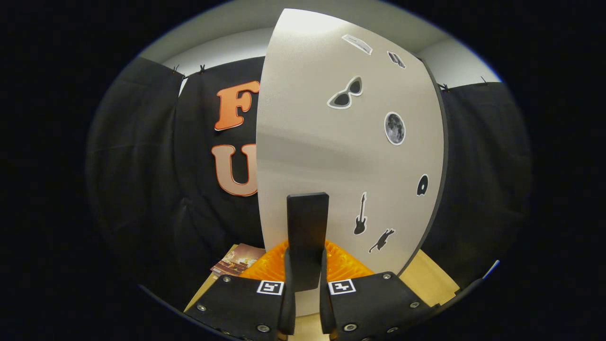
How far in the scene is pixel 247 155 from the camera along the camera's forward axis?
738 millimetres

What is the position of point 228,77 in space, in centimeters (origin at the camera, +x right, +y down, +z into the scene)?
(-50.6, -72.9, 70.2)

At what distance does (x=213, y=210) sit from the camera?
31.25 inches

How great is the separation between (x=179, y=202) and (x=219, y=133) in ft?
1.817

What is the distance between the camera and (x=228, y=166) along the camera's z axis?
29.60 inches

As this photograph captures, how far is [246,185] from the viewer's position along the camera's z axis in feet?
2.499

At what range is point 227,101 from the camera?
2.352 ft

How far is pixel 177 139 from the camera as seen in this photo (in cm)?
72.5

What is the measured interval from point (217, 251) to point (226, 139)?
82.8 centimetres

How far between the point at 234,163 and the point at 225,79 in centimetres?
65.3

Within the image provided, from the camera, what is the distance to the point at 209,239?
78.8cm

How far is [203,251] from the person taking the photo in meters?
0.758

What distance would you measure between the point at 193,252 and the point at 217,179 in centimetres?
63.3

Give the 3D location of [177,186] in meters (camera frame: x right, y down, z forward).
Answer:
(-0.809, 0.069, 0.720)
